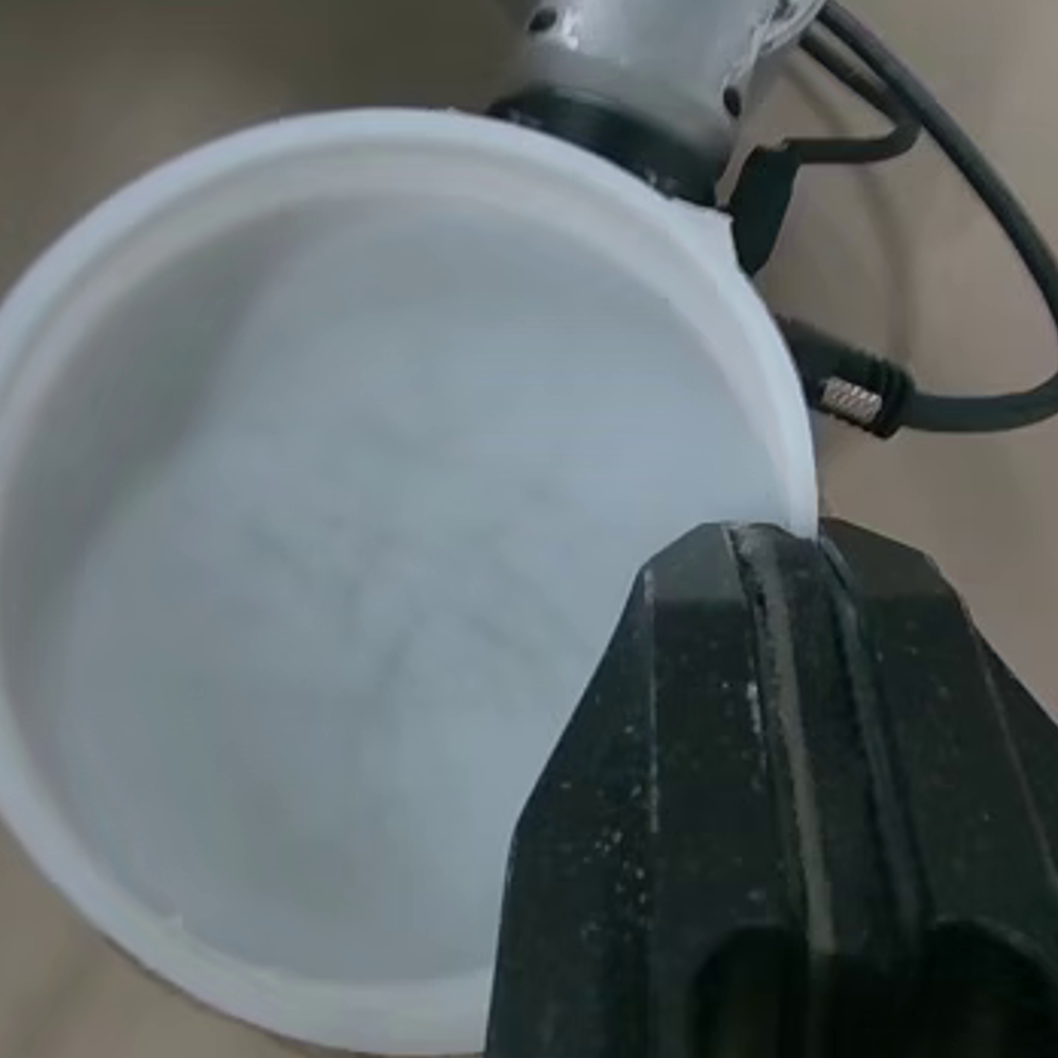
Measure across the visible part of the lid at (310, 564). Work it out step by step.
Real size ≈ 7.2 cm
Opposite edges: (88, 915), (573, 150)
Apparent size = sqrt((573 - 88)^2 + (915 - 150)^2) = 906 px
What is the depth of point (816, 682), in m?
0.07
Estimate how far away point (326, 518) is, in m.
0.11
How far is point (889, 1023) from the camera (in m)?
0.06
